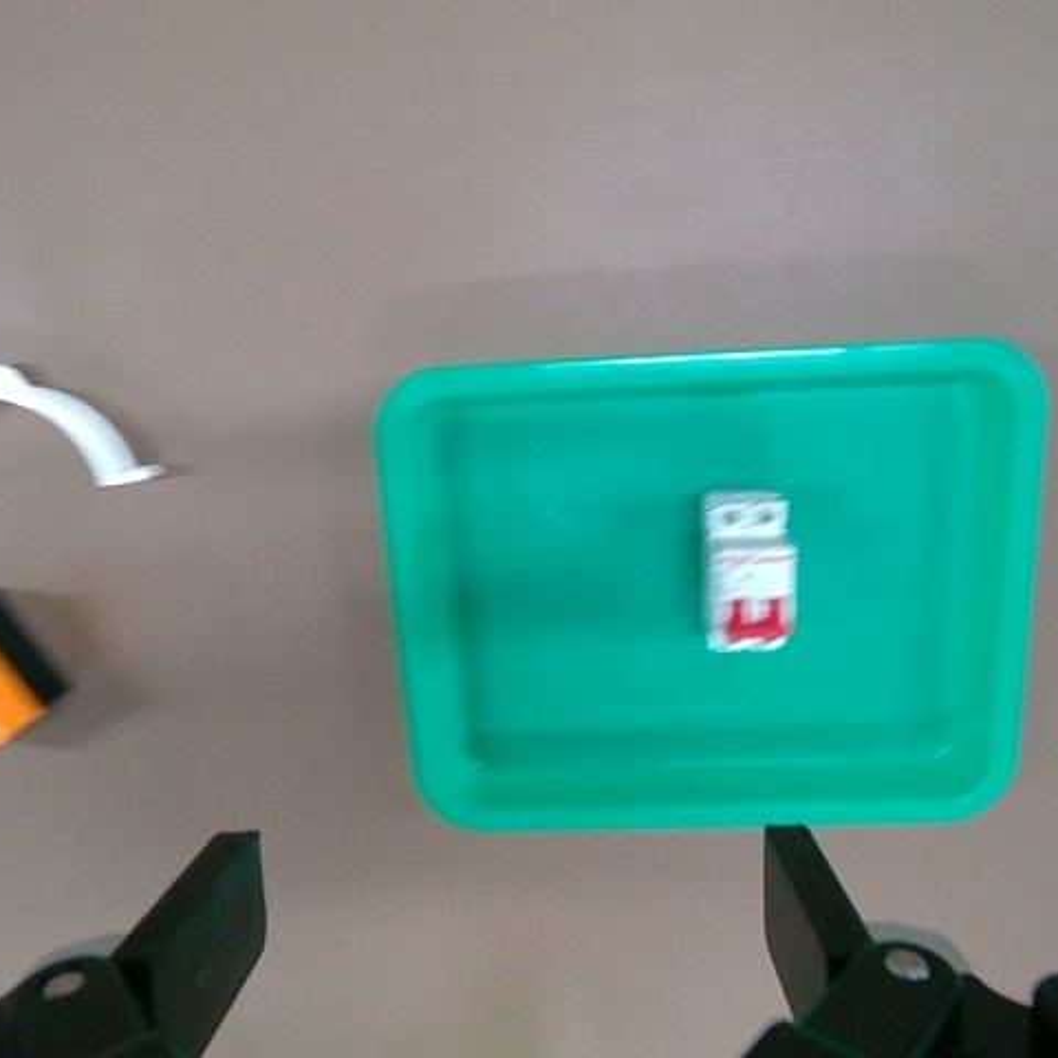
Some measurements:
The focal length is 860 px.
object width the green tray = 0.336 m
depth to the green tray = 0.490 m
